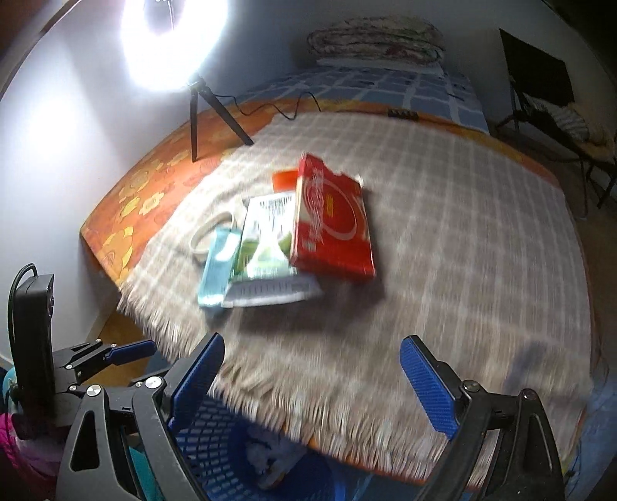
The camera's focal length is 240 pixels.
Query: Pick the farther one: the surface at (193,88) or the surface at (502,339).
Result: The surface at (193,88) lies farther out.
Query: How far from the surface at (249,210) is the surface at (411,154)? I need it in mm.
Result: Looks like 272 mm.
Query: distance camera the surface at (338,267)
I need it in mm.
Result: Roughly 199 mm from the viewpoint.
